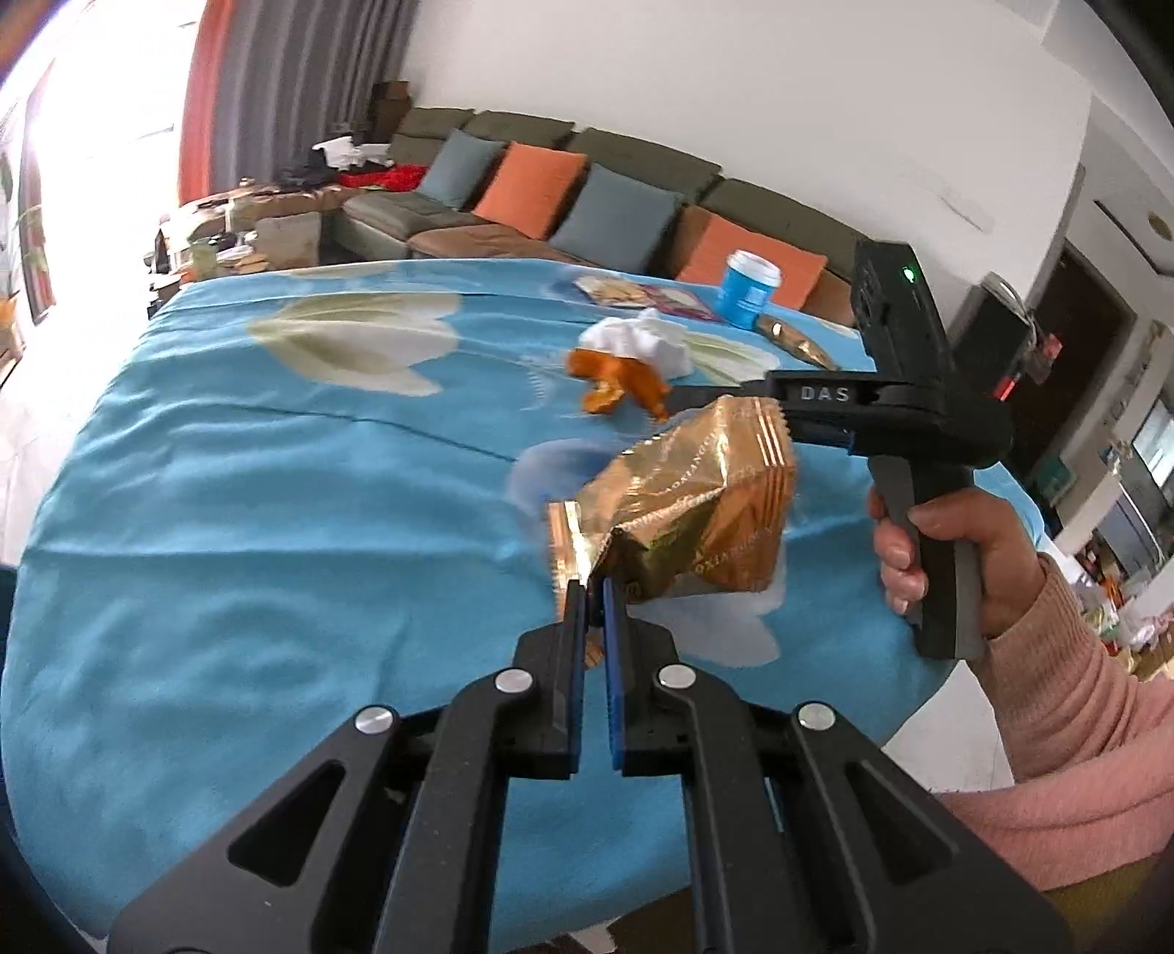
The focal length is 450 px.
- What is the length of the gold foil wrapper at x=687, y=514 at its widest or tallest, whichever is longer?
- 79 mm.
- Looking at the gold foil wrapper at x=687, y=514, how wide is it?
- 51 mm.
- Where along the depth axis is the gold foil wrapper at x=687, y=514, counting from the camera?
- 126 mm.
